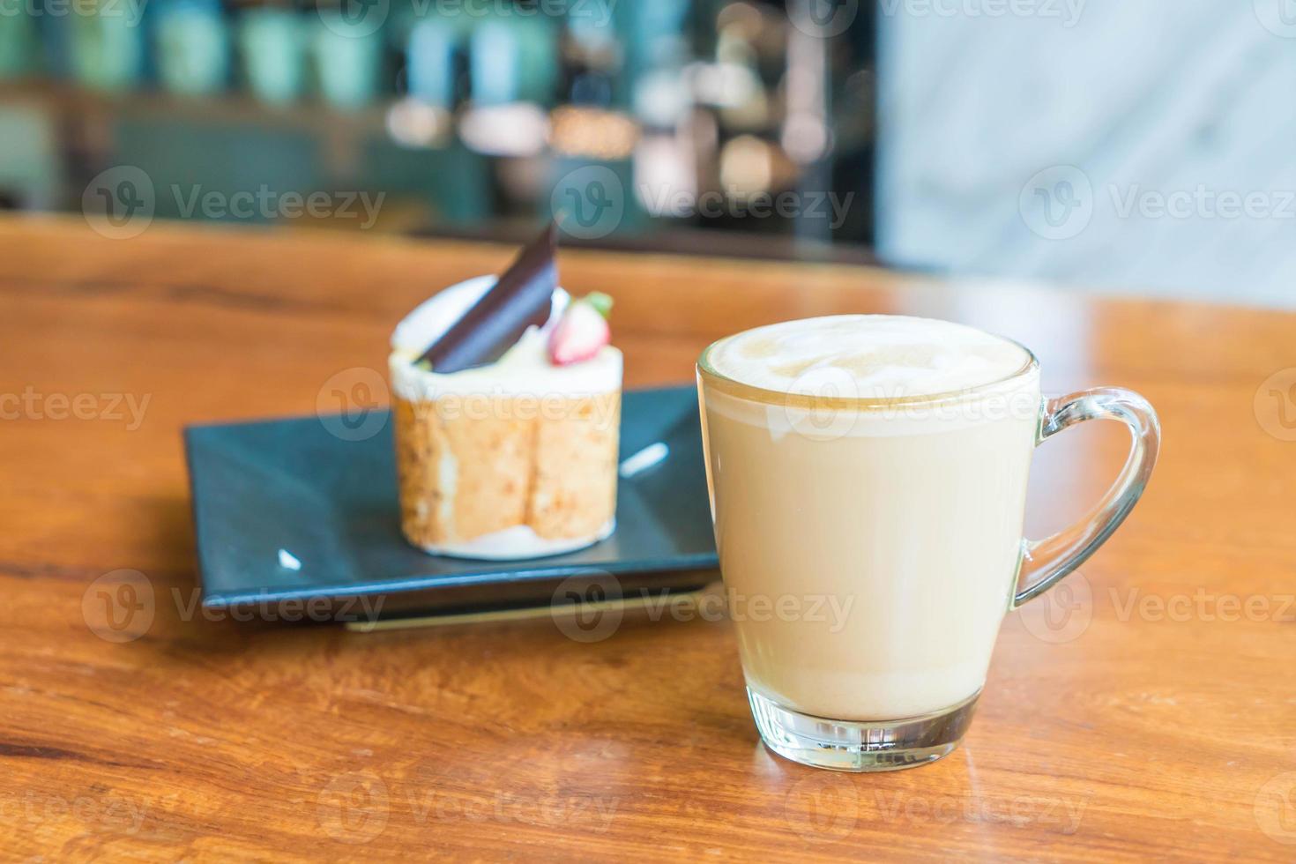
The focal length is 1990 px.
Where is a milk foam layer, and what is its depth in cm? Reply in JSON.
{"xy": [866, 356], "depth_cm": 47.5}
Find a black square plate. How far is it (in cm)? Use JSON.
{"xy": [361, 547], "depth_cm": 60.5}
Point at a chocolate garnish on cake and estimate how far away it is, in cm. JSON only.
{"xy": [502, 311], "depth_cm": 60.3}
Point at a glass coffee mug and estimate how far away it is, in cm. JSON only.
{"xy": [884, 521], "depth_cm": 47.0}
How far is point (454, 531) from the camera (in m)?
0.602
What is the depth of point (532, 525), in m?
0.612
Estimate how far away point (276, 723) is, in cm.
50.0
